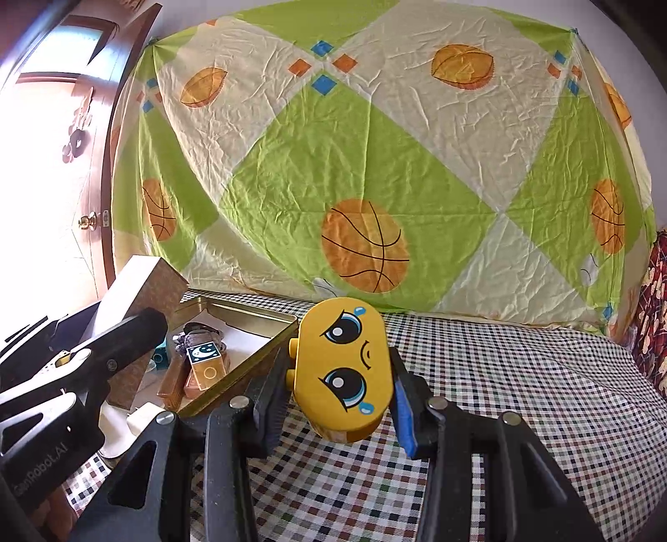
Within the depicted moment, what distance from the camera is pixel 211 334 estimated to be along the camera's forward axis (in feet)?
0.90

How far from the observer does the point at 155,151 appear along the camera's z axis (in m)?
0.46

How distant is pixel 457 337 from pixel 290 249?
331mm

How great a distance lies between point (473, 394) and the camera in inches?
9.62

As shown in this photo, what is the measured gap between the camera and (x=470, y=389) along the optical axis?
0.26 m

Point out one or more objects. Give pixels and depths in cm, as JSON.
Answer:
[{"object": "yellow toy block", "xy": [344, 367], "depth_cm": 9.5}, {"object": "tin", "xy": [250, 321], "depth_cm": 36.6}, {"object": "white box", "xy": [137, 287], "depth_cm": 9.4}]

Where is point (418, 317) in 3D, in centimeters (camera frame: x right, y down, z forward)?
(15.4, 5.7, 46.1)

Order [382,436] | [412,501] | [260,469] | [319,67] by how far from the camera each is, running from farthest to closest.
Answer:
[319,67] > [382,436] > [260,469] > [412,501]

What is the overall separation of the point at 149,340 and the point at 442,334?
40.5cm

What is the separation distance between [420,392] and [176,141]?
2.281ft

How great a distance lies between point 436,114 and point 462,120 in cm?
4.8

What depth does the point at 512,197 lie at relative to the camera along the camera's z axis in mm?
346

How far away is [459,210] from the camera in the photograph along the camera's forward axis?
377mm

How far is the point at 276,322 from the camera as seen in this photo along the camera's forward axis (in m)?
0.34

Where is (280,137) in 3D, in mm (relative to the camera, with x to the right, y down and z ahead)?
(-103, -274, 403)

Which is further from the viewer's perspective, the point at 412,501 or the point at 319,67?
the point at 319,67

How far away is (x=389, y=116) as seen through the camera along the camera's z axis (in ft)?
1.18

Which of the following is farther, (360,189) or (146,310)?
(360,189)
